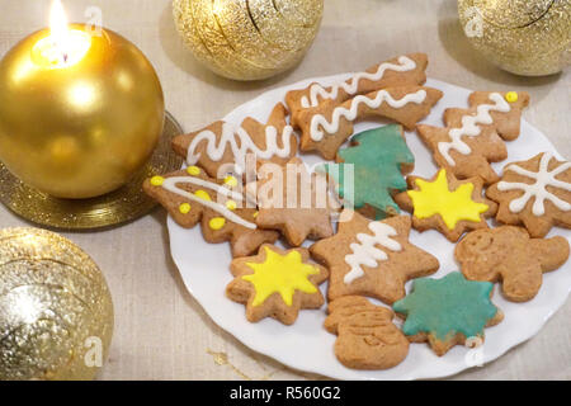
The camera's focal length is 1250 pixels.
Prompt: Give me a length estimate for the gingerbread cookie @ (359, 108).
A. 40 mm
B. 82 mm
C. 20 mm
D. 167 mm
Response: B

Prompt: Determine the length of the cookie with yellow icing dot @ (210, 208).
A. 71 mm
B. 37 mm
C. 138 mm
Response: A

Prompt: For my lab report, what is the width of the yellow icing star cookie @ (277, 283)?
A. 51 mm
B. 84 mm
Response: A

